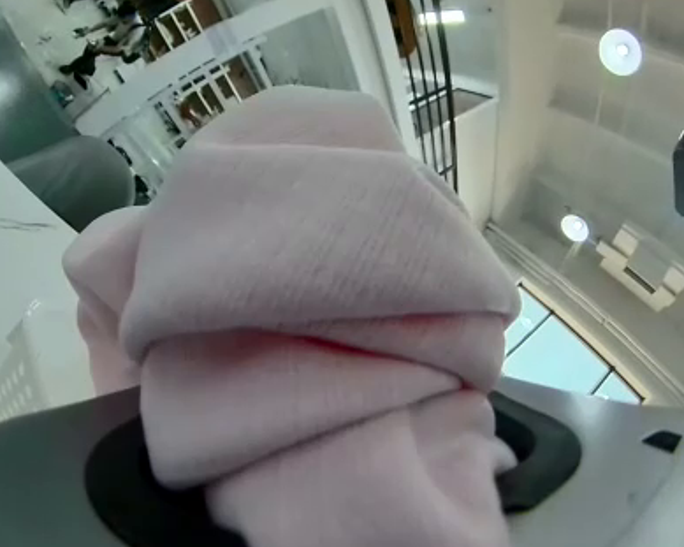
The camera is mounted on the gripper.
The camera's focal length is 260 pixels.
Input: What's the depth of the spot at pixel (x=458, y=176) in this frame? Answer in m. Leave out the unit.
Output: 4.148
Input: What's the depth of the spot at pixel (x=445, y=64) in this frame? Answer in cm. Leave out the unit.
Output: 258.1
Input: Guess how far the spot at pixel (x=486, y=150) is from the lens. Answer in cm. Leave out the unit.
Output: 411.3
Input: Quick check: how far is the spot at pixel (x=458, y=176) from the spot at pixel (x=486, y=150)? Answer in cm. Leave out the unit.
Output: 82.2
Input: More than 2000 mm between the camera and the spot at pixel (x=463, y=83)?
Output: Yep
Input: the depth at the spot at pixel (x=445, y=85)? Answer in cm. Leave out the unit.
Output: 275.1
